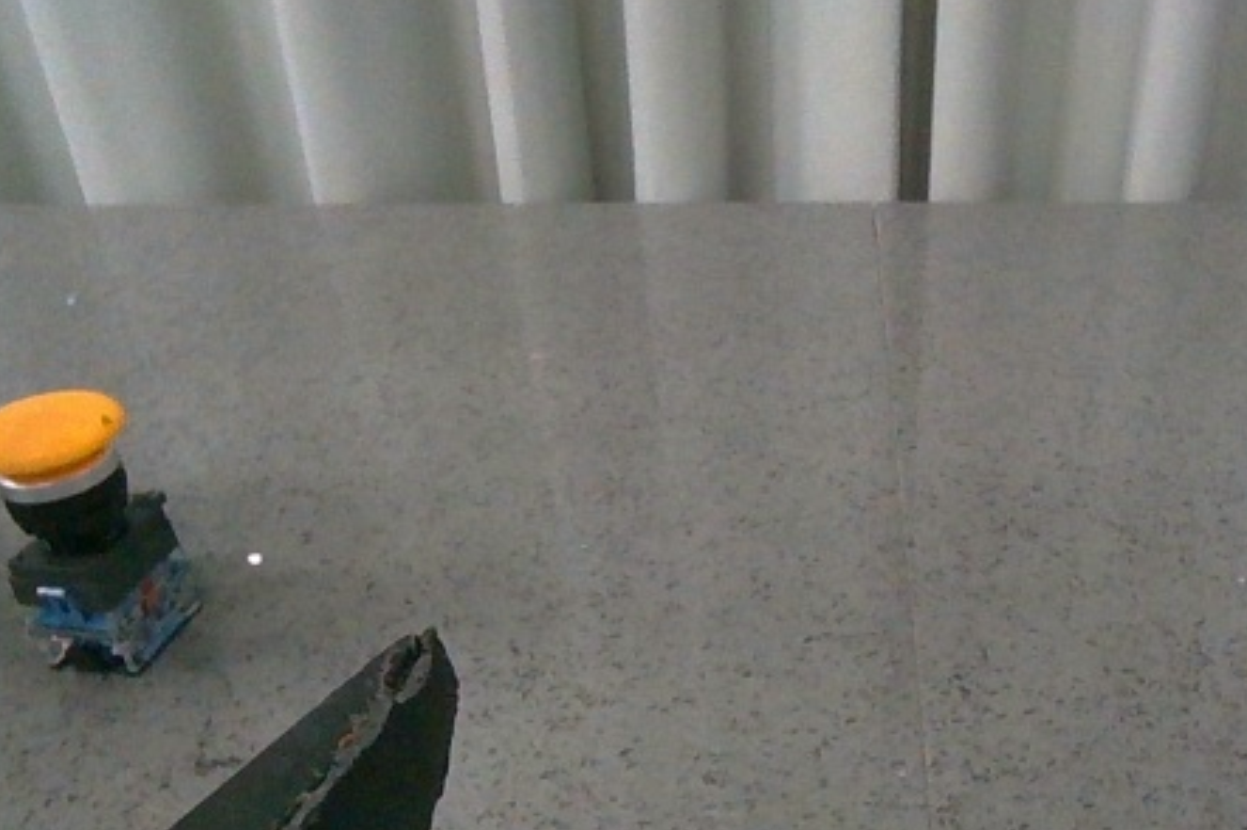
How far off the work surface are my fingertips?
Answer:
About 16 centimeters.
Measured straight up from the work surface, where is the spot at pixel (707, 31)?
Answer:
About 9 centimeters.
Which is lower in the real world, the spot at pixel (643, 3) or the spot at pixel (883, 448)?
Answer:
The spot at pixel (883, 448).
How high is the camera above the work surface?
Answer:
About 23 centimeters.
